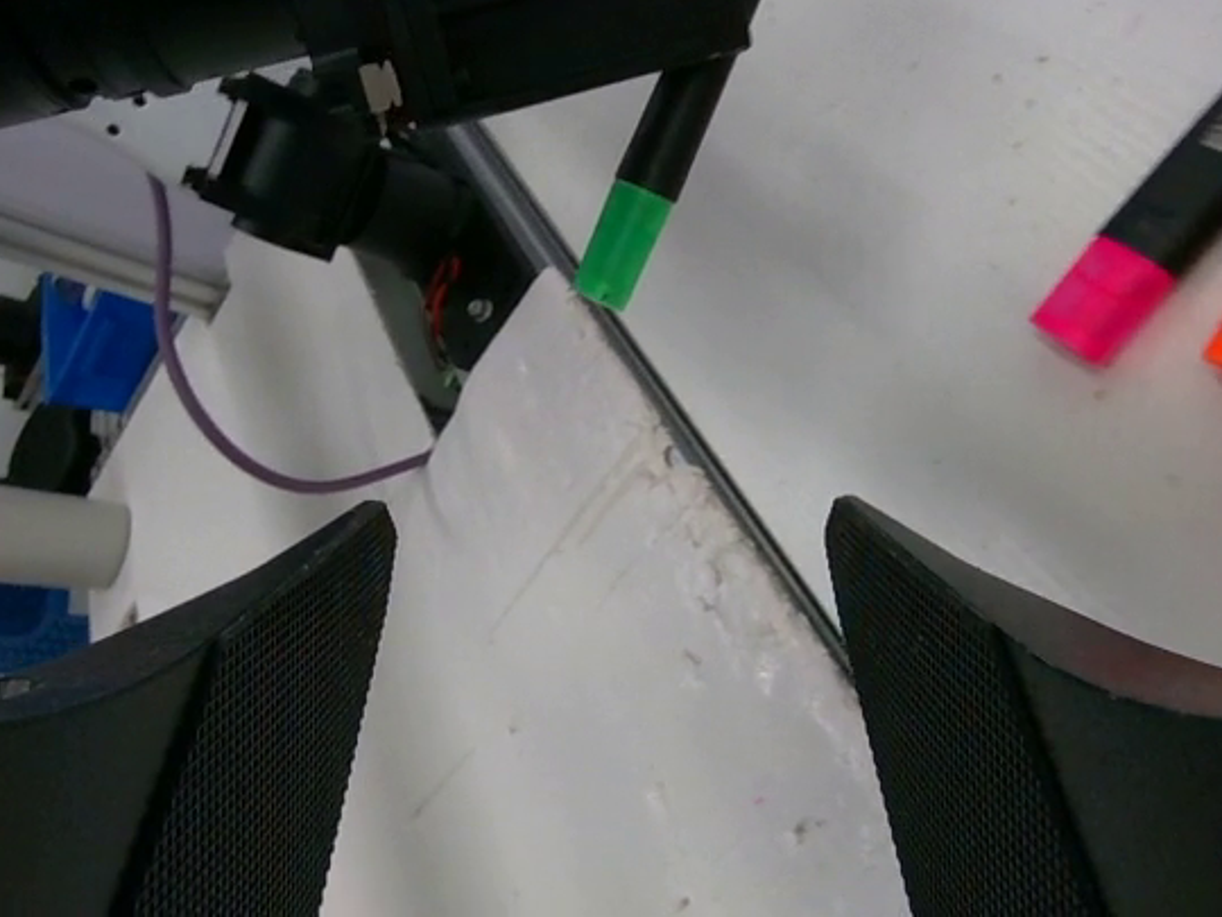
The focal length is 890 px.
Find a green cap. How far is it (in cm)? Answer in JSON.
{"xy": [634, 216], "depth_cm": 22.1}
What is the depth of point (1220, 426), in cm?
24.2
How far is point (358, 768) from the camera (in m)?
0.478
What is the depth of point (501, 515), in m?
0.444
